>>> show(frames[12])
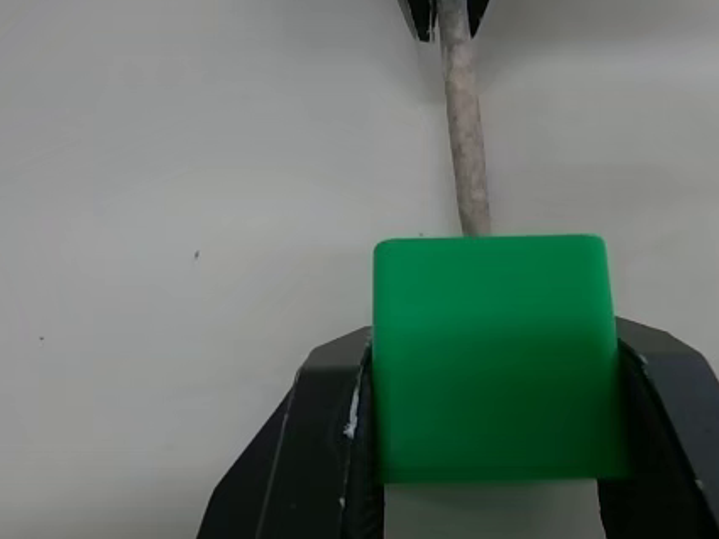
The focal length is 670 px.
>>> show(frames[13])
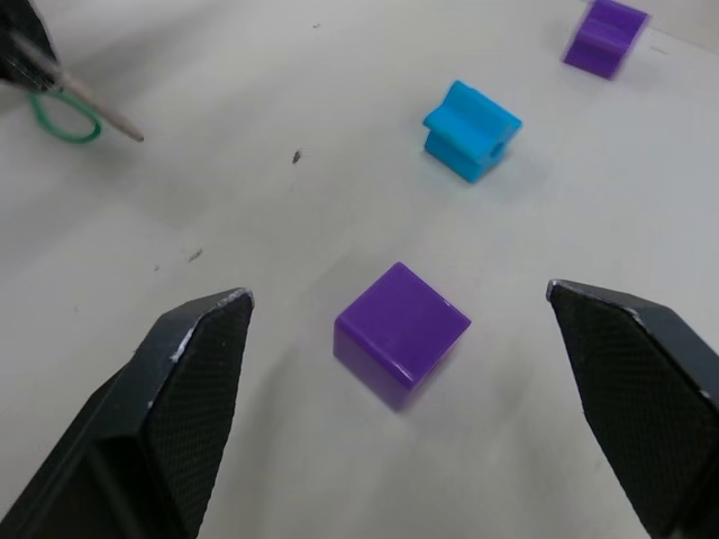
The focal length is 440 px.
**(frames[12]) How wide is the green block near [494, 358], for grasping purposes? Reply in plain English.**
The physical width of the green block near [494, 358] comes out to 2.8 centimeters.

